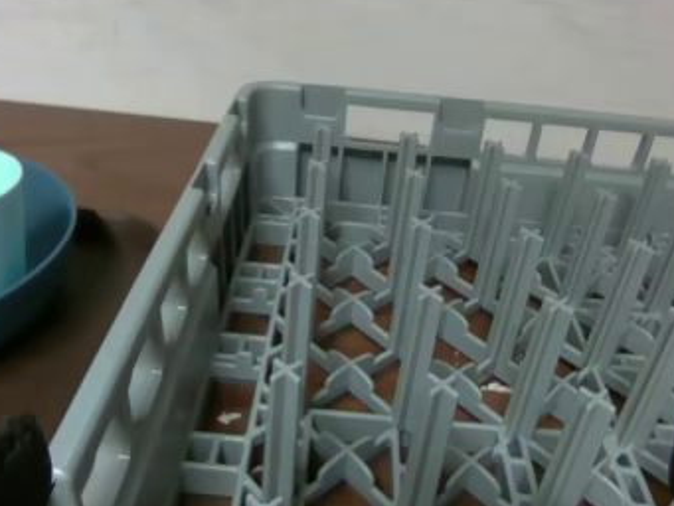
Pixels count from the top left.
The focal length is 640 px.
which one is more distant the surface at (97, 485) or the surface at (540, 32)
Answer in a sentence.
Of the surface at (97, 485) and the surface at (540, 32), the one sitting further away is the surface at (540, 32).
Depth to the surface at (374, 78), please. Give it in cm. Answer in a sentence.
The range from the camera to the surface at (374, 78) is 57.2 cm.
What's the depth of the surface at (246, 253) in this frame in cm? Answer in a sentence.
Along the camera's viewing axis, the surface at (246, 253) is 40.8 cm out.
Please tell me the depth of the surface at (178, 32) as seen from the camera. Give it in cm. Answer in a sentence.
The distance between the camera and the surface at (178, 32) comes out to 56.5 cm.
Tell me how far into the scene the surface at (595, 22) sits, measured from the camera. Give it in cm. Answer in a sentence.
The depth of the surface at (595, 22) is 53.1 cm.
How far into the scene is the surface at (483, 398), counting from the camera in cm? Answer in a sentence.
Relative to the camera, the surface at (483, 398) sits at a depth of 33.3 cm.
